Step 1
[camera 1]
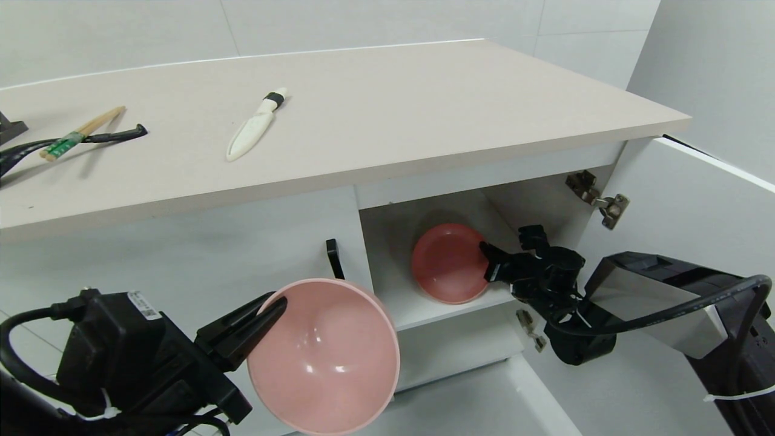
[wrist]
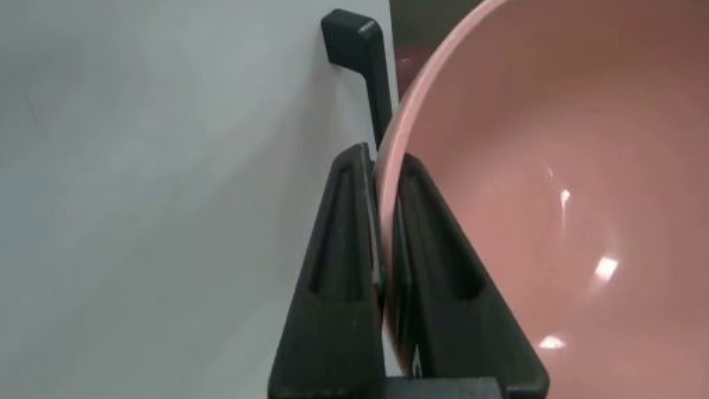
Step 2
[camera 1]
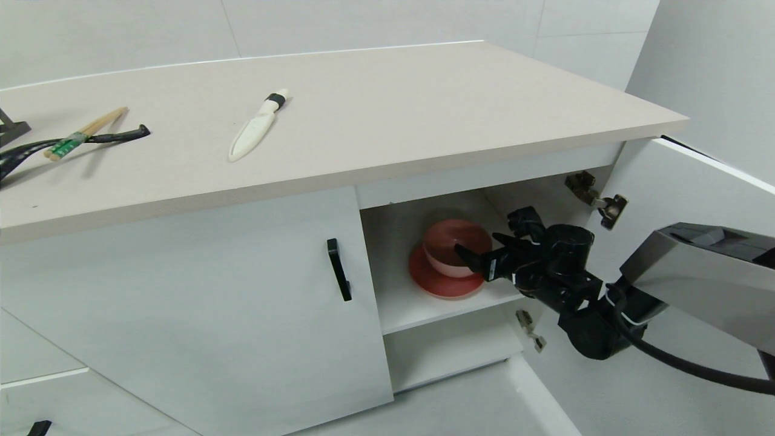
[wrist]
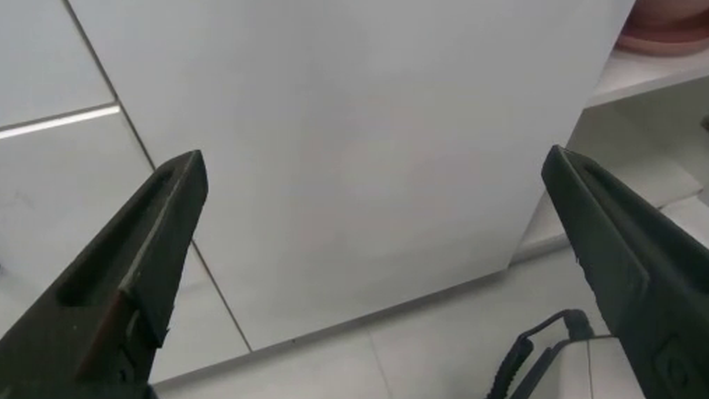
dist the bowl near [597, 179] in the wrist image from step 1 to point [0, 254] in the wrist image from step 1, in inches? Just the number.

6.8

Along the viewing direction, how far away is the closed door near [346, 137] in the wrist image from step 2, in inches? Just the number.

13.5

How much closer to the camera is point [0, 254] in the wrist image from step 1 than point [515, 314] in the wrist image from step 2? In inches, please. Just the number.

25.6

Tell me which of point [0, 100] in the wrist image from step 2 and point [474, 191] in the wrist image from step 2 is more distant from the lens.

point [474, 191] in the wrist image from step 2

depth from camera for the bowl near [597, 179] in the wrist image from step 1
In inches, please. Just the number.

6.1

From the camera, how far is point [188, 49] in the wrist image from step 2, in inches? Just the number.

9.7

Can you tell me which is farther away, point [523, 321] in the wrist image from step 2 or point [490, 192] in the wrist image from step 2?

point [523, 321] in the wrist image from step 2

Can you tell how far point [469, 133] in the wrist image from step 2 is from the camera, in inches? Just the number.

15.4

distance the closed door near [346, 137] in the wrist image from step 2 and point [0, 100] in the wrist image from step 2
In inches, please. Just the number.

8.3

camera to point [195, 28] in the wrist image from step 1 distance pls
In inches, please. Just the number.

4.7

